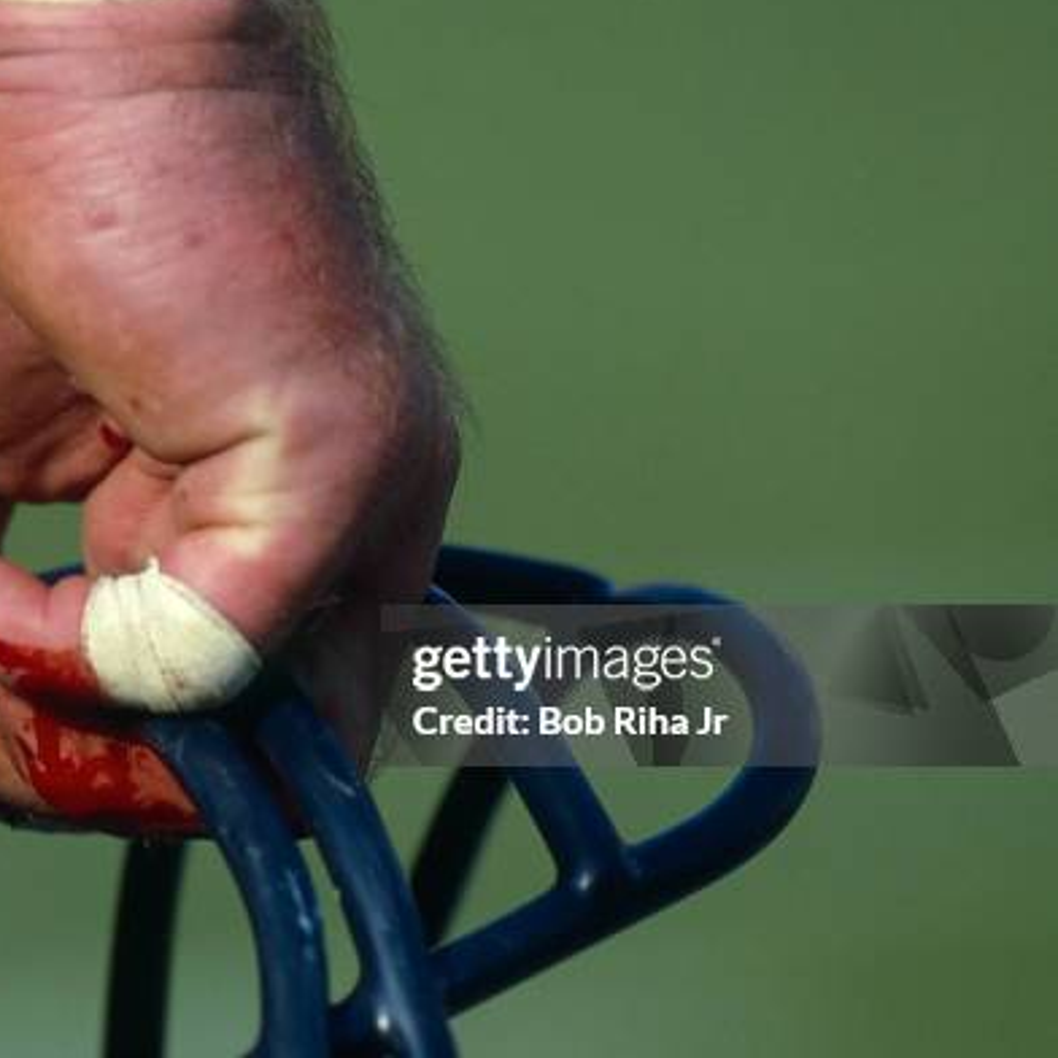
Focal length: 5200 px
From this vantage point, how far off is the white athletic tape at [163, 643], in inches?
35.4
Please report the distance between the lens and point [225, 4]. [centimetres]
88.7
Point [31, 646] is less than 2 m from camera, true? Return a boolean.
true
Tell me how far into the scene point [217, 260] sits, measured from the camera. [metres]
0.882
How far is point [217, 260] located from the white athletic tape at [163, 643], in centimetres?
6.8
